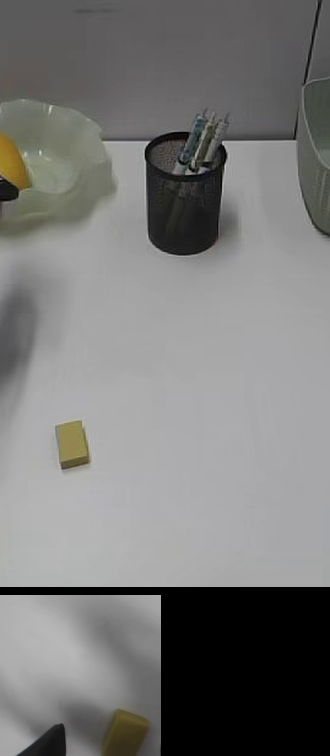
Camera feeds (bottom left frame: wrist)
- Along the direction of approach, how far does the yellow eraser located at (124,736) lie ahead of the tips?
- 0.2 in
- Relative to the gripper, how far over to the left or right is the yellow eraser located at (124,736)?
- Right by 0.3 in
